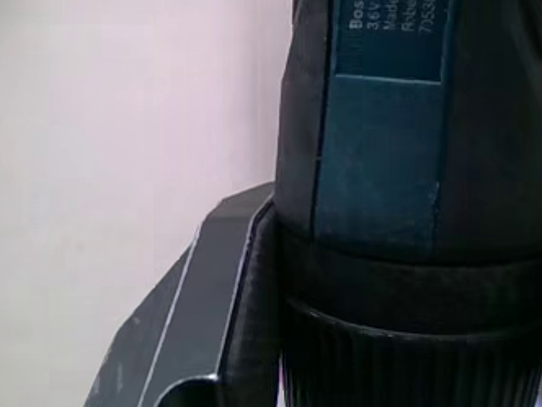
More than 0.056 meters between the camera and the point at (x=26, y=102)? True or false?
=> True
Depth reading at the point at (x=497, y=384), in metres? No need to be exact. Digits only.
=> 0.08
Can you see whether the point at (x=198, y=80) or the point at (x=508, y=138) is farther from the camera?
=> point at (x=198, y=80)
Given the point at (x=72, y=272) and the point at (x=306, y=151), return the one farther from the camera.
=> point at (x=72, y=272)
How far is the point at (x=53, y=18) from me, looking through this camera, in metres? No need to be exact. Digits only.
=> 0.13
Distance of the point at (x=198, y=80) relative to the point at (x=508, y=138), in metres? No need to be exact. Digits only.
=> 0.06
